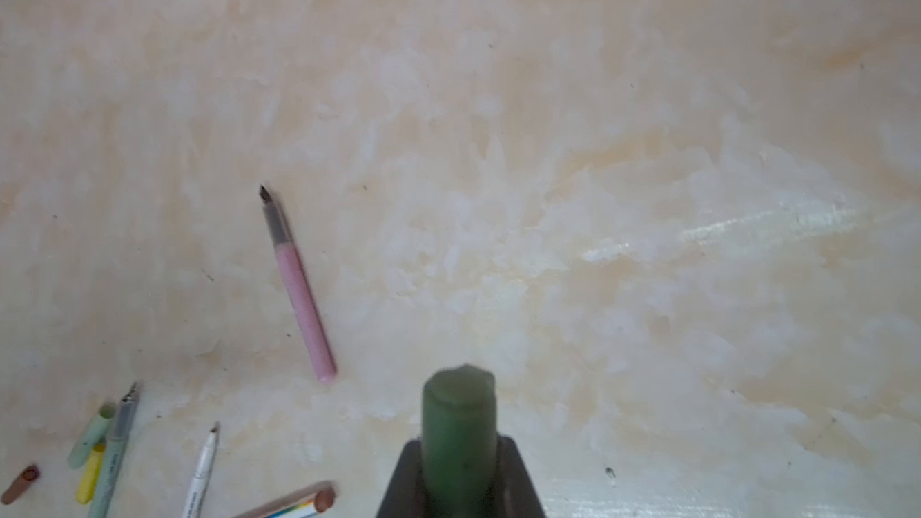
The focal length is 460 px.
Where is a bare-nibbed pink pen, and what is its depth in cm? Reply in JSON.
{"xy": [286, 254], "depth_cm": 28.9}
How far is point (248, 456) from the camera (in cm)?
30.4
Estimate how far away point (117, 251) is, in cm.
36.4
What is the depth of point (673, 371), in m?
0.210
